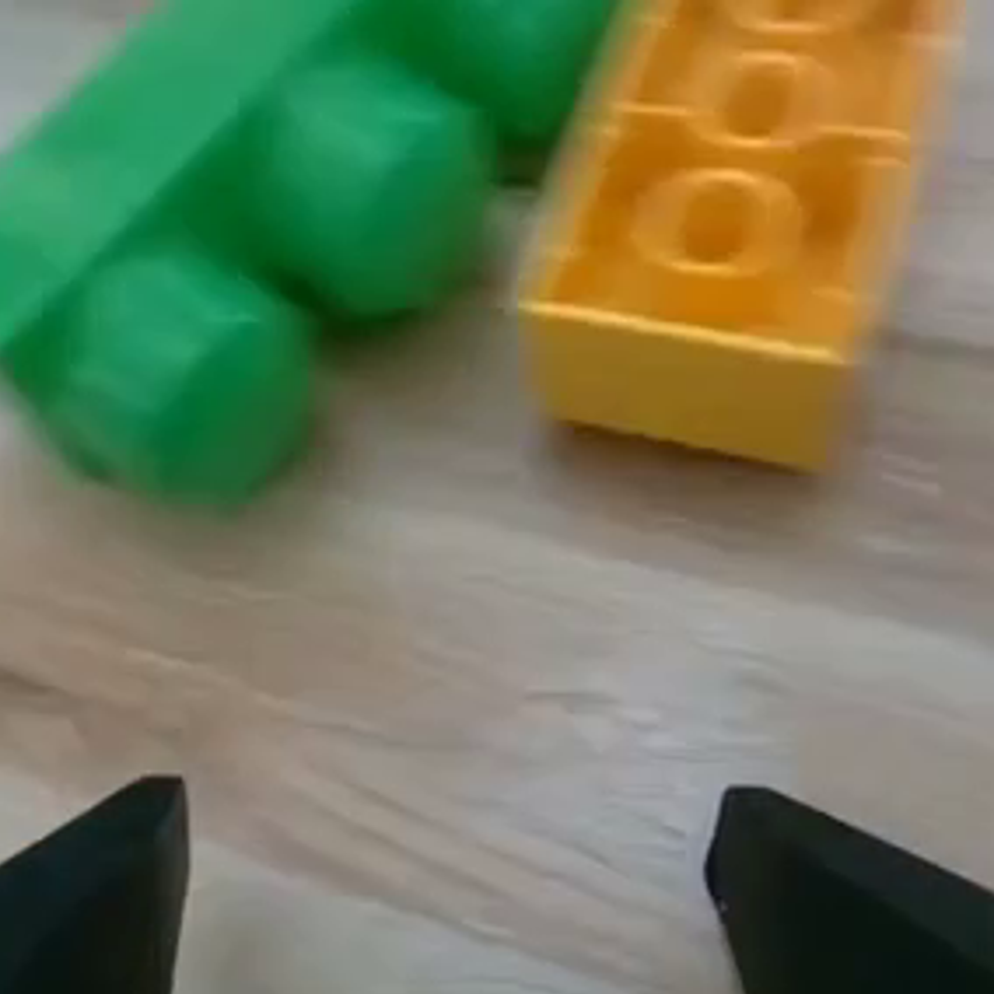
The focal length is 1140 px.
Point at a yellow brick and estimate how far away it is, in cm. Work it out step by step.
Position in the image: (754, 194)
Edges: (561, 161), (897, 246)
Apparent span = √((897 − 561)² + (246 − 161)²) = 347 px
Actual span ≈ 3.4 cm
Distance from the camera = focal length × actual span ÷ apparent span = 1140 × 3.4 ÷ 347 = 11.2 cm
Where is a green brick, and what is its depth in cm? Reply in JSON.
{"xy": [246, 250], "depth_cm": 13.0}
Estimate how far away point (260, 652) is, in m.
0.115
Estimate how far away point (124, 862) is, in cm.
8.6
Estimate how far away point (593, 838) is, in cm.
10.1
